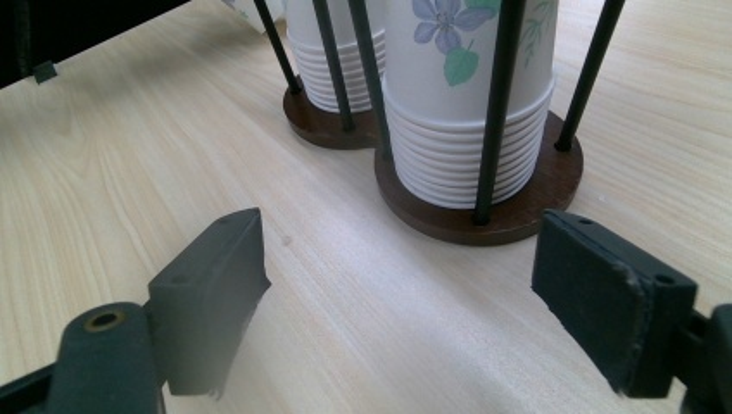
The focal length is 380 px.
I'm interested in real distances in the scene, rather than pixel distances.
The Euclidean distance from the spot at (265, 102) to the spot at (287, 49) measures 8cm.
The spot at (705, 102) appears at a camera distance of 21cm.
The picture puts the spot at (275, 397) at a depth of 15cm.
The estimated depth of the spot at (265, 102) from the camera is 29cm.
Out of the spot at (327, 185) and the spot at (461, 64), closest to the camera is the spot at (461, 64).
